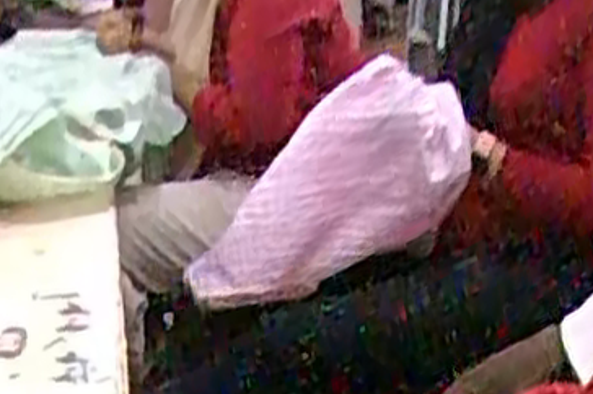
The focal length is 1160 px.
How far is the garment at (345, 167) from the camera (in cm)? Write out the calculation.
Endpoints: (403, 62), (209, 309)
True size ≈ 41.1 cm
Apparent size = √((403 − 209)² + (309 − 62)²) = 314 px
Distance from the camera = focal length × true size / apparent size = 1160 × 41.1 / 314 = 151.8 cm
